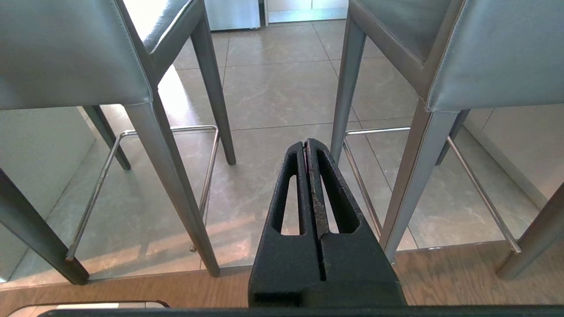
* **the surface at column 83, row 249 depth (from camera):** 79.5 cm.
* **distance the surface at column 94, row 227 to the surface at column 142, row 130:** 61.1 cm.
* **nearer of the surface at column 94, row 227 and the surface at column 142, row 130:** The surface at column 142, row 130.
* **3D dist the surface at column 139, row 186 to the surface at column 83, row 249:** 24.2 cm.
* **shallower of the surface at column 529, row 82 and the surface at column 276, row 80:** The surface at column 529, row 82.
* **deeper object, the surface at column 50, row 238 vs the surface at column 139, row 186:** The surface at column 139, row 186.
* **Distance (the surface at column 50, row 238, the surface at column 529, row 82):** 90.4 cm.
